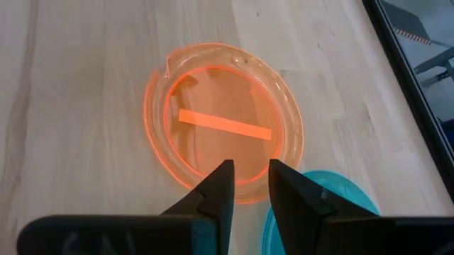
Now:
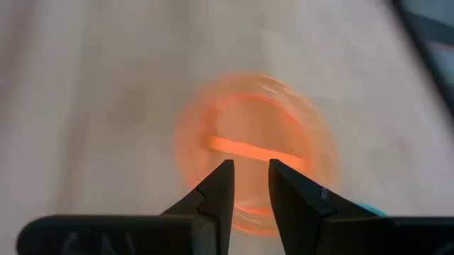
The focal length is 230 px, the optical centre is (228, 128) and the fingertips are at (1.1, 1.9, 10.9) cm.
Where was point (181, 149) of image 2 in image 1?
[149, 123]
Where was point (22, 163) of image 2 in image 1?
out of view
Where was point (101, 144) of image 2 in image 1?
[57, 118]
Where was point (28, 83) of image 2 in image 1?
out of view
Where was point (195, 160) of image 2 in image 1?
[166, 135]
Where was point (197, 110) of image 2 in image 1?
[164, 82]
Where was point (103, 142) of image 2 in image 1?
[59, 114]
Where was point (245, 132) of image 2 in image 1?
[215, 105]
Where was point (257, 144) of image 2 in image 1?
[227, 117]
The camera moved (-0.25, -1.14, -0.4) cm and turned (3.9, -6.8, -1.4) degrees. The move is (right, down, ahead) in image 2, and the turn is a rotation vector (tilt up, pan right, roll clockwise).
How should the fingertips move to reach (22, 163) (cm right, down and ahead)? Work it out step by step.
Match in image 1: out of view, so can't triangulate
Depth ≈ 16.4 cm
Right of the camera ≈ -14.9 cm
Down from the camera ≈ 2.5 cm
Offset = (right, down, depth) − fingertips = (-14.9, 2.5, 16.4) − (1.1, 1.9, 10.9) = (-16.0, 0.6, 5.5) cm
Between the fingers? no
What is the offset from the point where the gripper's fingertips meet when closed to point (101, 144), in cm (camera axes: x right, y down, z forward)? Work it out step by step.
Match in image 1: (57, 118)
Lens distortion: small
With the camera's turn undone = (57, 118) rotated by (-3.9, 6.8, 1.4) degrees = (96, 130)
Parallax in y = 130 − 144 = -14 px
Pixels from centre = 130 − 128 = 2 px
Depth = (focal length × move down − pixels from centre × move ahead) ÷ parallax = (230 × (-1.14) − 2 × (-0.4)) ÷ (-14) = (-262.2 − (-0.8)) ÷ (-14) = -261.4 ÷ (-14) = 18.7 cm
Right of the camera ≈ -10.5 cm
Down from the camera ≈ 1.4 cm
Offset = (right, down, depth) − fingertips = (-10.5, 1.4, 18.7) − (1.1, 1.9, 10.9) = (-11.6, -0.5, 7.8) cm
Between the fingers? no
